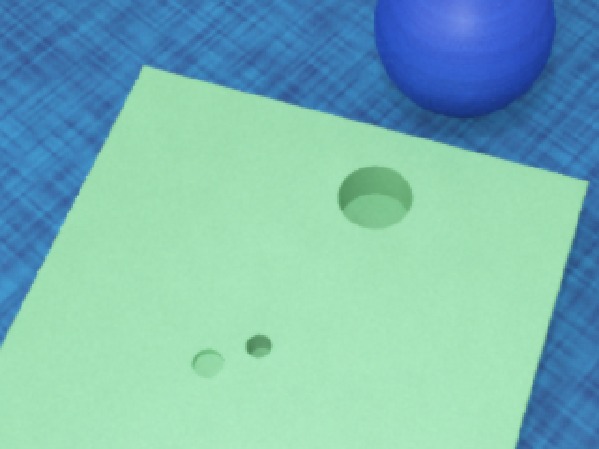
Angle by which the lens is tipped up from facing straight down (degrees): 31
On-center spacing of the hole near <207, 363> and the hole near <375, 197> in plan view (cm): 8
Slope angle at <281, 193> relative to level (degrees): 0
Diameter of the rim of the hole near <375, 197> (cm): 3
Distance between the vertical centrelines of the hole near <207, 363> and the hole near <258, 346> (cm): 2
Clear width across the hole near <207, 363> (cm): 1
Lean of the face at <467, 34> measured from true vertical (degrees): 43
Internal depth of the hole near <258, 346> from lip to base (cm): 1
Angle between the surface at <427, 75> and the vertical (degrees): 12
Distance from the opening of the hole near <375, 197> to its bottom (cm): 2
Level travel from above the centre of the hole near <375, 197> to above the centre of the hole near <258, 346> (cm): 7
